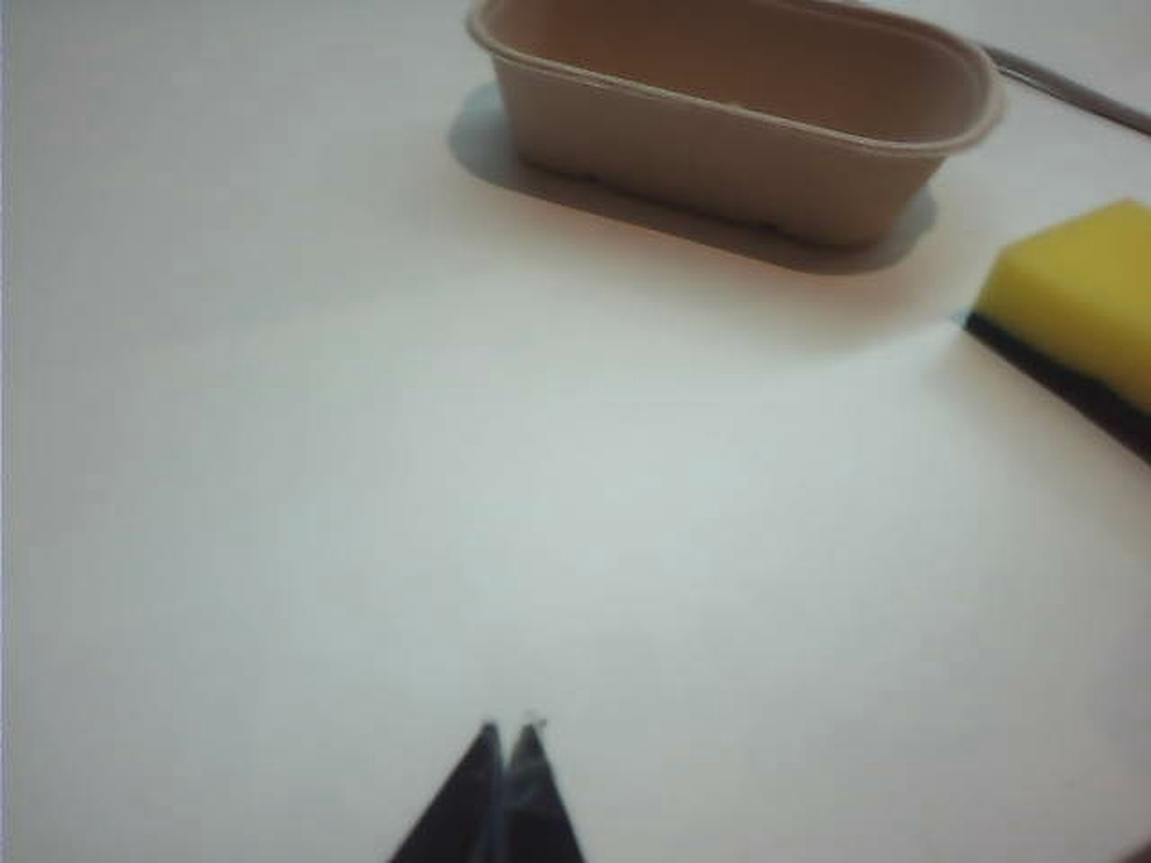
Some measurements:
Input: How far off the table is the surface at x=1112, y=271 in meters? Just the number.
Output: 0.031
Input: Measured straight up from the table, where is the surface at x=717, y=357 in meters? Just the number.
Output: 0.000
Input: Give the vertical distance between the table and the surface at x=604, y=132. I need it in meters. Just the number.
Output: 0.028
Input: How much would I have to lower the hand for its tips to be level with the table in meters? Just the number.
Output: 0.076
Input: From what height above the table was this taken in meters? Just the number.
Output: 0.172
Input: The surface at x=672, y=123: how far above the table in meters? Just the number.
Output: 0.039
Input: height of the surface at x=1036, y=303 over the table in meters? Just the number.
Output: 0.023
